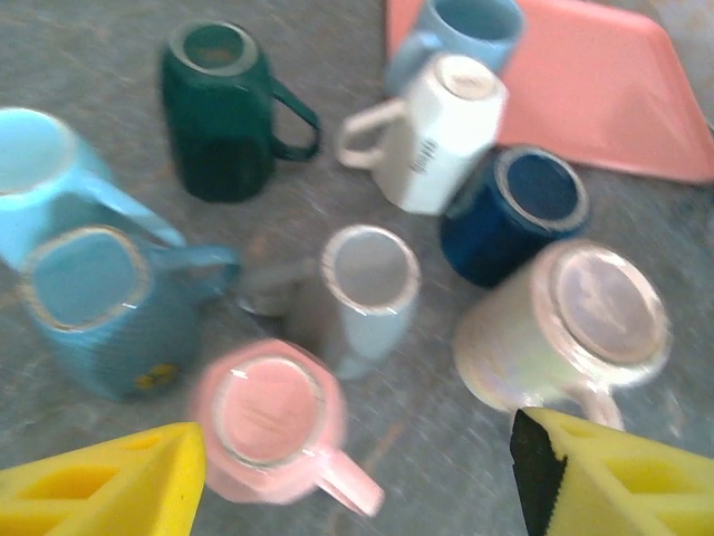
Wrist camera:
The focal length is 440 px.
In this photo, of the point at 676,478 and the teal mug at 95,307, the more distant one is the teal mug at 95,307.
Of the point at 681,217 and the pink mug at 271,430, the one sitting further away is the point at 681,217.
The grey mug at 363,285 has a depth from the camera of 233 mm.
